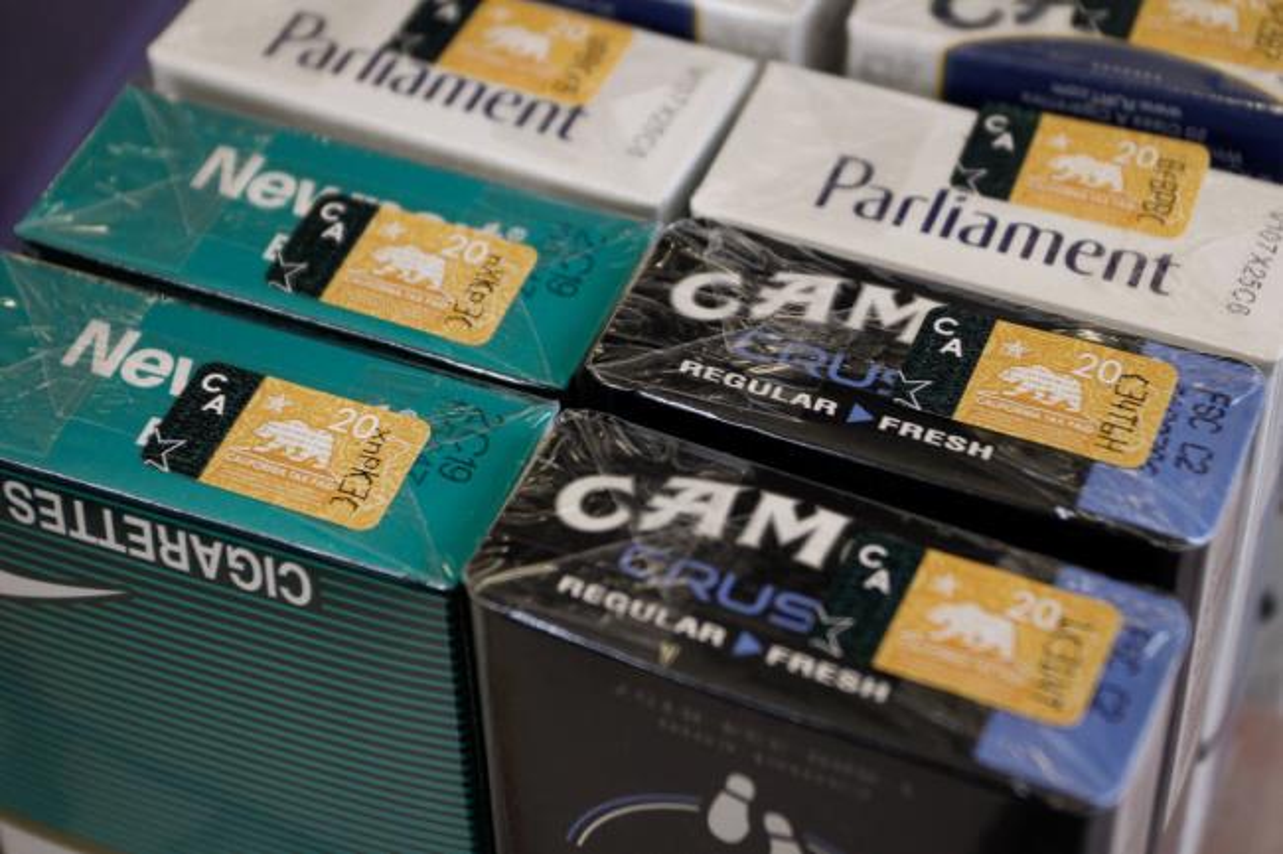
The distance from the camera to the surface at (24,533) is 250 millimeters.
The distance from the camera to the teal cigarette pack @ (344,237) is 263 millimeters.
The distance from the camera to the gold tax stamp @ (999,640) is 226 millimeters.
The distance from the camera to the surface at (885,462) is 239 millimeters.
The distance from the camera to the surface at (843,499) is 237 millimeters.
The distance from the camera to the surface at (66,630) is 256 millimeters.
